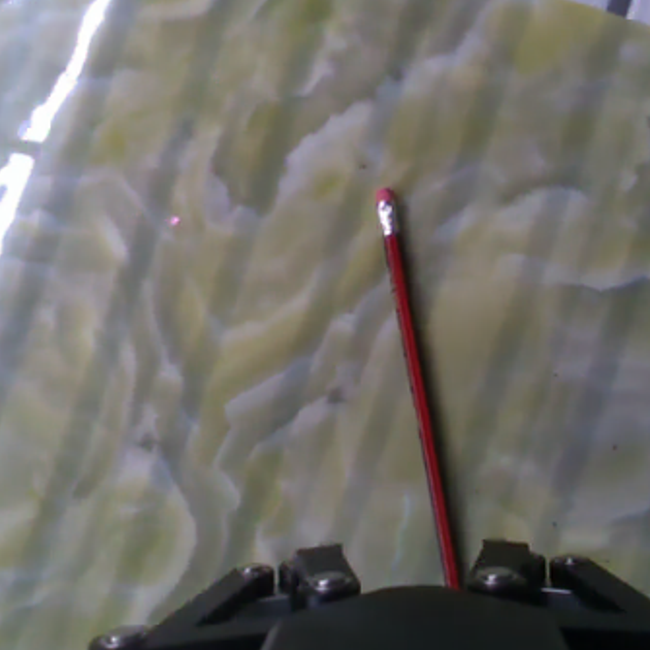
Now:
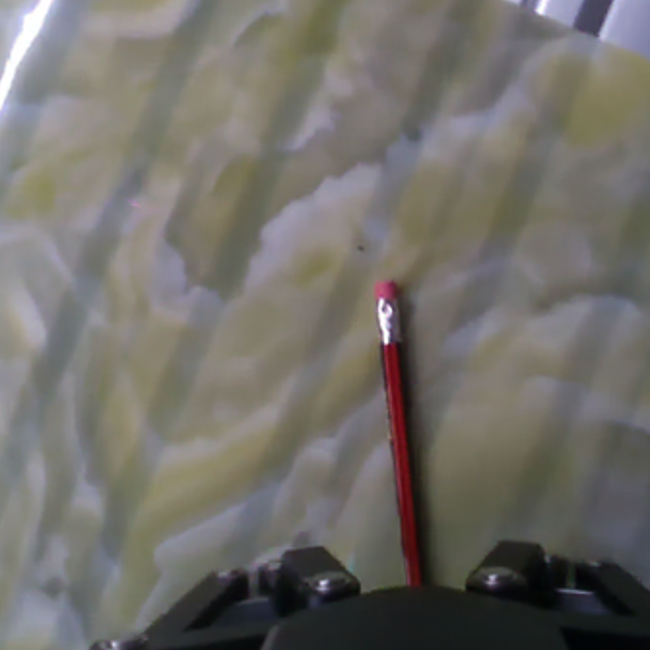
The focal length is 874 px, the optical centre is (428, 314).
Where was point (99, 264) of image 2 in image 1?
[164, 195]
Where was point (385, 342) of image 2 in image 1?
[387, 234]
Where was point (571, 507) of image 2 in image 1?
[541, 353]
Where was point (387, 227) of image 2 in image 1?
[381, 148]
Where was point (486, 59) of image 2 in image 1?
[448, 11]
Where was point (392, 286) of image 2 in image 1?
[389, 191]
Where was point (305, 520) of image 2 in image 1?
[336, 378]
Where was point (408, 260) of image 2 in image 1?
[400, 173]
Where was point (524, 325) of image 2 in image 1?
[494, 214]
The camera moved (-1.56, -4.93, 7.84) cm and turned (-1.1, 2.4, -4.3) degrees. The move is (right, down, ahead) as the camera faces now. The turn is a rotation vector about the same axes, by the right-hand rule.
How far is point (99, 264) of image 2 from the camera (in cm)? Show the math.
Match in image 1: (164, 195)
Lens distortion: small
Corrected for the turn = (164, 195) rotated by (1.1, -2.4, 4.3) degrees = (133, 155)
Disparity in y = 155 - 264 = -109 px
Pixels from centre = 155 - 314 = -159 px
Depth = (focal length * move down - pixels from centre * move ahead) / disparity = (874 * (-4.93) - (-159) * 7.84) / (-109) = (-4308.82 - (-1246.56)) / (-109) = -3062.26 / (-109) = 28.1 cm
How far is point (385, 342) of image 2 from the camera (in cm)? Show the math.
Match in image 1: (387, 234)
Lens distortion: small
Corrected for the turn = (387, 234) rotated by (1.1, -2.4, 4.3) degrees = (357, 213)
Disparity in y = 213 - 342 = -129 px
Pixels from centre = 213 - 314 = -101 px
Depth = (focal length * move down - pixels from centre * move ahead) / disparity = (874 * (-4.93) - (-101) * 7.84) / (-129) = (-4308.82 - (-791.84)) / (-129) = -3516.98 / (-129) = 27.3 cm
